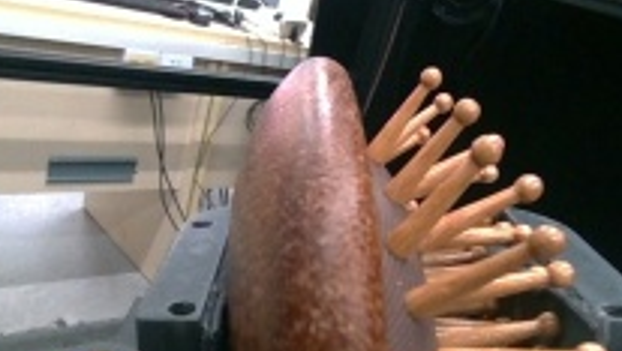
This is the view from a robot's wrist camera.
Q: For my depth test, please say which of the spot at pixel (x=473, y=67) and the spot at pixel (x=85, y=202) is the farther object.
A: spot at pixel (x=85, y=202)
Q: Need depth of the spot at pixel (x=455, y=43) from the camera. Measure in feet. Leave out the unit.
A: 4.9
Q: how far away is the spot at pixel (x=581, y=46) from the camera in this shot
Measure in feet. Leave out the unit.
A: 4.2
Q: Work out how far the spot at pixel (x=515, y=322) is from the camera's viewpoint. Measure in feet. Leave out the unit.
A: 0.3
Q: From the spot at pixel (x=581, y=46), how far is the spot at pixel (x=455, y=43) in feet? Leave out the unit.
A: 1.0
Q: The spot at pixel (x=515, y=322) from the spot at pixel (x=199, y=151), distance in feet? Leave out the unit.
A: 5.2
